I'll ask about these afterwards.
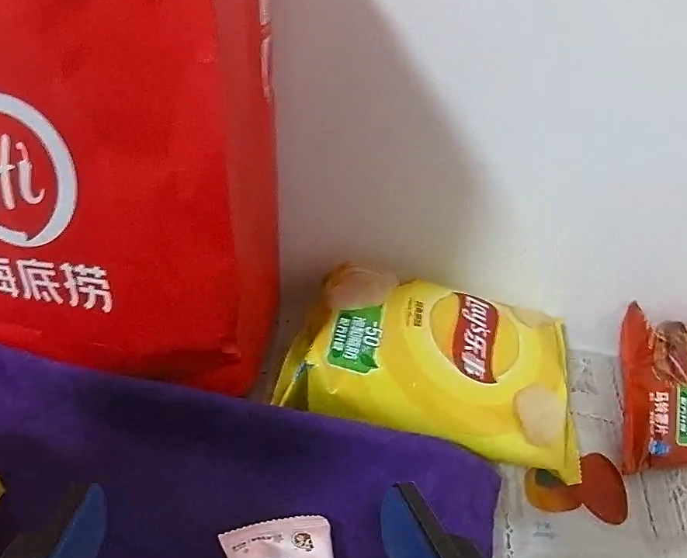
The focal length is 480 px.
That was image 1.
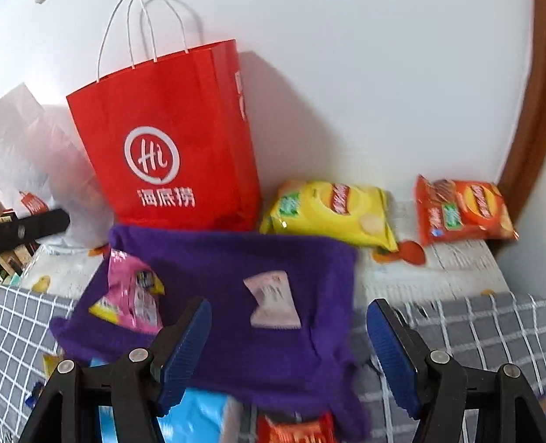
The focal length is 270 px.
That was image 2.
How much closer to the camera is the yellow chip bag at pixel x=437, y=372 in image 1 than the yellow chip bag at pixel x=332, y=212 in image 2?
110 millimetres
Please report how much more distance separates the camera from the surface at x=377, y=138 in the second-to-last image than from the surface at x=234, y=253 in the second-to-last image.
Approximately 81 millimetres
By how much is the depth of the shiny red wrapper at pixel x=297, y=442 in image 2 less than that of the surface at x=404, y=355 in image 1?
93 millimetres
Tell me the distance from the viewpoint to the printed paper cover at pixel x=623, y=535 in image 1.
Approximately 230 millimetres
